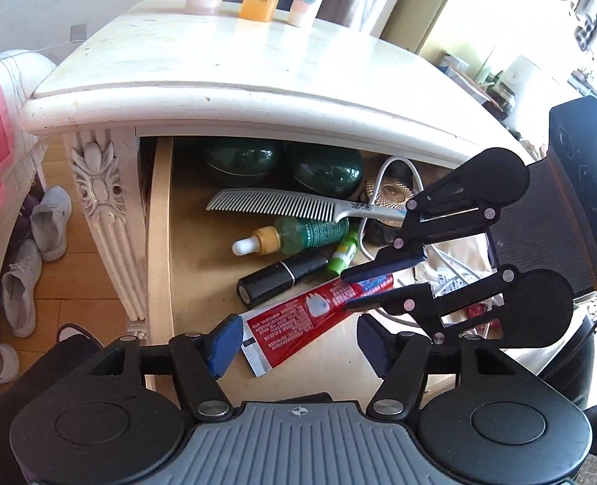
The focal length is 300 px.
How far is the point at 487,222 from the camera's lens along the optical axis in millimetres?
148

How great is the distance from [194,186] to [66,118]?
14.1 centimetres

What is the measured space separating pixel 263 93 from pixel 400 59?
340 mm

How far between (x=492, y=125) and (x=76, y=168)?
476 millimetres

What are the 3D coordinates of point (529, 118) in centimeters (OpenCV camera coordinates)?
(83.3, -46.1, 76.2)

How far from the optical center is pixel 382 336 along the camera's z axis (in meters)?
0.115

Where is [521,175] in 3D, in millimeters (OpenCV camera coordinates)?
(135, -42, 140)

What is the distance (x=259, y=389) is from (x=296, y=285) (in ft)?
0.266

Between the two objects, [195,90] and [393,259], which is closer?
[195,90]

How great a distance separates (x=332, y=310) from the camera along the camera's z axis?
19.6cm

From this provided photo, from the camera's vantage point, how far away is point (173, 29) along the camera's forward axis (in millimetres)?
196

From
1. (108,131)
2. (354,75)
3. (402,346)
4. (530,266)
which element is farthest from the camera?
(354,75)

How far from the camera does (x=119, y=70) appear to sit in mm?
129

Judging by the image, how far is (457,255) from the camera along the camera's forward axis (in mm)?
284

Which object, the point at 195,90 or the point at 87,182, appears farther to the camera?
the point at 87,182

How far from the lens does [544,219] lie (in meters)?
0.125

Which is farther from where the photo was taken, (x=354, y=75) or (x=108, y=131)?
(x=354, y=75)

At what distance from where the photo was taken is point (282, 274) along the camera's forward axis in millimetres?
204

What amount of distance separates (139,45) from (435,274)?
32.9cm

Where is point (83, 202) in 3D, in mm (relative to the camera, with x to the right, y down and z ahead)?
(-173, -34, 192)

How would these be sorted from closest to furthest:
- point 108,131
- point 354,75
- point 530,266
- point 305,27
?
point 530,266, point 108,131, point 354,75, point 305,27

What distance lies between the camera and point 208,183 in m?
0.252

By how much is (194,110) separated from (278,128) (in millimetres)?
53
